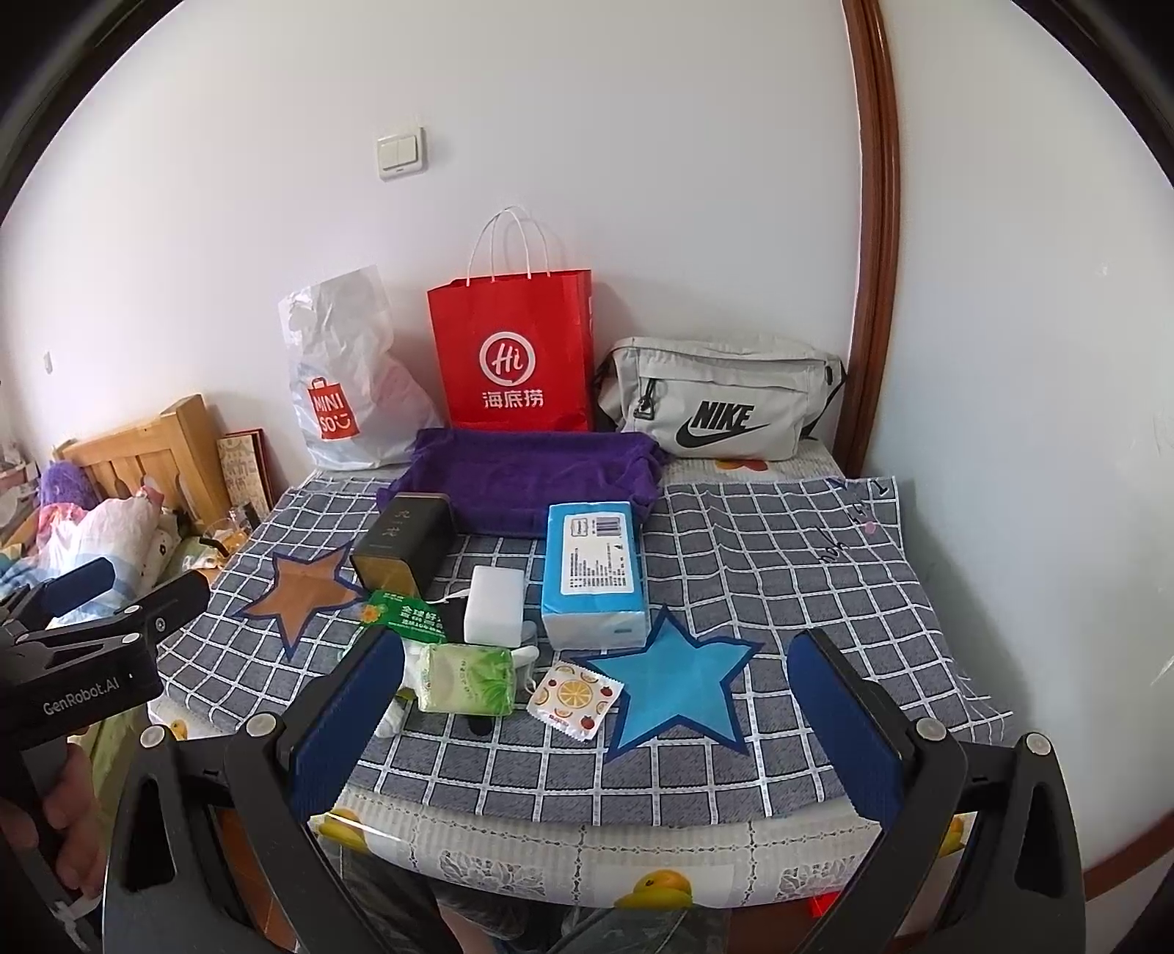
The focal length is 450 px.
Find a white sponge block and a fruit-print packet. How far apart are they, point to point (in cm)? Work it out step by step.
White sponge block: pixel (496, 606), depth ≈ 37.8 cm
Fruit-print packet: pixel (574, 696), depth ≈ 35.3 cm
Gap in the image plane ≈ 9.9 cm
Depth gap = 37.8 − 35.3 = 2.5 cm
Total distance = √(gap in the image plane² + depth gap²) = √(9.9² + 2.5²) = 10.2 cm
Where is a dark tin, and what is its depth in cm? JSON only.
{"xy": [404, 547], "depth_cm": 43.3}
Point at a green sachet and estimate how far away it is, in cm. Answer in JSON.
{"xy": [404, 613], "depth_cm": 37.8}
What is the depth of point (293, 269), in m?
0.646
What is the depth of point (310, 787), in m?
0.057
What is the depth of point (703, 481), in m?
0.631
